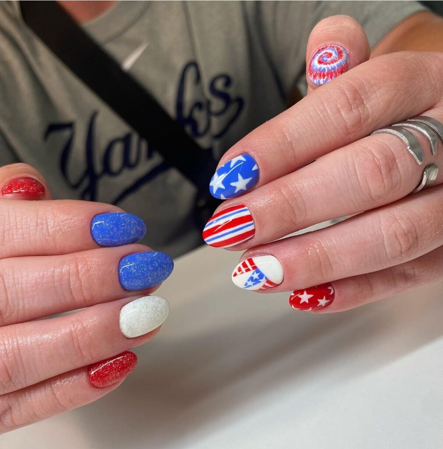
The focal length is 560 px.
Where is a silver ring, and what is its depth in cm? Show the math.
Location: (406, 139)
Edges: (382, 128), (423, 158)
Size in the image = √((423 − 382)² + (158 − 128)²) = 51 px
True size ≈ 1.4 cm
Distance = focal length × true size ÷ size in the image = 560 × 1.4 ÷ 51 = 15.4 cm
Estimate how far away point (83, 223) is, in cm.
15.8
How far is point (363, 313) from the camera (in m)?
0.191
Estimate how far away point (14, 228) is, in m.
0.156
